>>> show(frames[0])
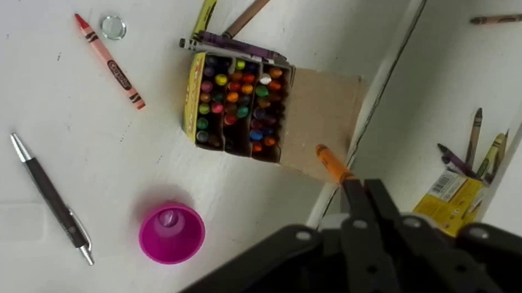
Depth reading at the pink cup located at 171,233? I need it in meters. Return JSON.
{"estimate_m": 0.414}
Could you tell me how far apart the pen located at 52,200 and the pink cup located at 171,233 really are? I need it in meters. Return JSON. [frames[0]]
{"estimate_m": 0.109}
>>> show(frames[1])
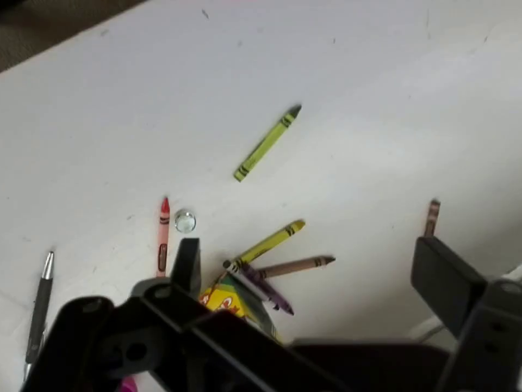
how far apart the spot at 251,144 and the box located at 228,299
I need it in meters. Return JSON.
{"estimate_m": 0.142}
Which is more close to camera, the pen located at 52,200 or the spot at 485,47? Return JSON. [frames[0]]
{"estimate": "pen located at 52,200"}
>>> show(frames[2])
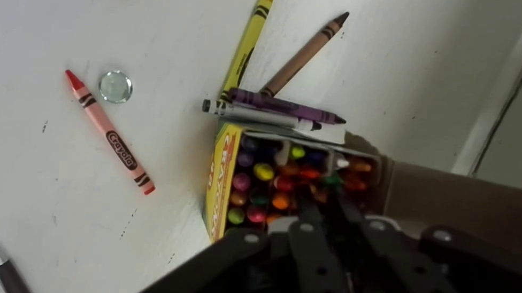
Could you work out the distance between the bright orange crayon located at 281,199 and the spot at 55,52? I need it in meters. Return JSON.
{"estimate_m": 0.166}
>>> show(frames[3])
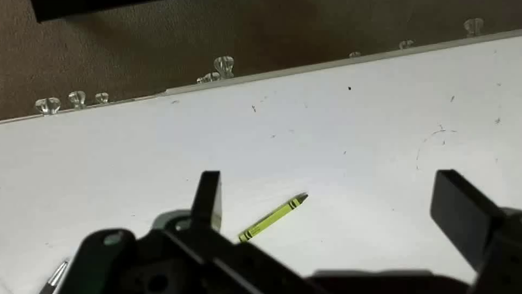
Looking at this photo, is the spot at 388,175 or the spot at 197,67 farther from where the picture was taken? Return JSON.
{"estimate": "spot at 197,67"}
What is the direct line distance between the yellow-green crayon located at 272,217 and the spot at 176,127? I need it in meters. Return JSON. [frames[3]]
{"estimate_m": 0.147}
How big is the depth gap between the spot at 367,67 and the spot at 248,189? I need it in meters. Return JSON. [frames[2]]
{"estimate_m": 0.102}
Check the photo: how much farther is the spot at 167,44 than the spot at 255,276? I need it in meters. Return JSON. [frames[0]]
{"estimate_m": 0.279}
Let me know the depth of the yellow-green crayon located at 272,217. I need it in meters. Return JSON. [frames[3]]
{"estimate_m": 0.445}
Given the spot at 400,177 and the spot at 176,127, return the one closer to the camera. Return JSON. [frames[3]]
{"estimate": "spot at 176,127"}
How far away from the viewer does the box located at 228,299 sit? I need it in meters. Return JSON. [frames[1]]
{"estimate_m": 0.355}
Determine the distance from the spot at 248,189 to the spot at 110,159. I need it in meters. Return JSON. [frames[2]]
{"estimate_m": 0.114}
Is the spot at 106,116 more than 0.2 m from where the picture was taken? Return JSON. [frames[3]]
{"estimate": true}
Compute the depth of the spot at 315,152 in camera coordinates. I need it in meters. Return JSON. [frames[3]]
{"estimate_m": 0.447}
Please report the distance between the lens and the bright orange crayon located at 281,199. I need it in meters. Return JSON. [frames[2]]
{"estimate_m": 0.180}
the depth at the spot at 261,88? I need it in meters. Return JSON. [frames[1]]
{"estimate_m": 0.360}
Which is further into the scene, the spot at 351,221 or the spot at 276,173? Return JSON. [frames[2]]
{"estimate": "spot at 276,173"}
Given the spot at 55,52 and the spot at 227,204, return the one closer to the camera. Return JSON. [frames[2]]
{"estimate": "spot at 227,204"}
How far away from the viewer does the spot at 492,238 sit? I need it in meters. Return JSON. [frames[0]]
{"estimate_m": 0.111}
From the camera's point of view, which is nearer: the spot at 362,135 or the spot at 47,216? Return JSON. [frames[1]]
{"estimate": "spot at 47,216"}
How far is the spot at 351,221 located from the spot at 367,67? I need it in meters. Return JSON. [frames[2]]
{"estimate_m": 0.186}
